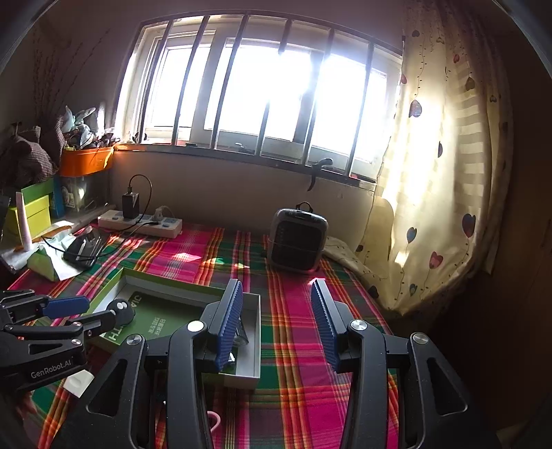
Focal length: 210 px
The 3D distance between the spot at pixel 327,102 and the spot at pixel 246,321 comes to 26 inches.
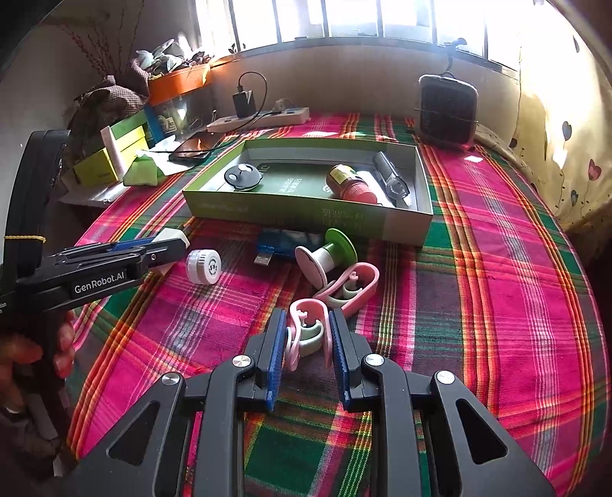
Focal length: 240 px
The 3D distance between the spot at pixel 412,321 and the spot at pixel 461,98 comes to 15 inches.
